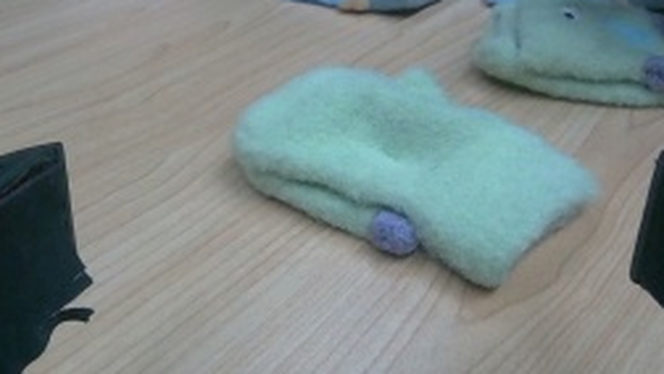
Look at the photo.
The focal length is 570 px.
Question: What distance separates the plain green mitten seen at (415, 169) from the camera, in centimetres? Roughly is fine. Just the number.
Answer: 19

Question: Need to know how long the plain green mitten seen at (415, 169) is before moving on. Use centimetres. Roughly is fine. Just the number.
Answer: 11

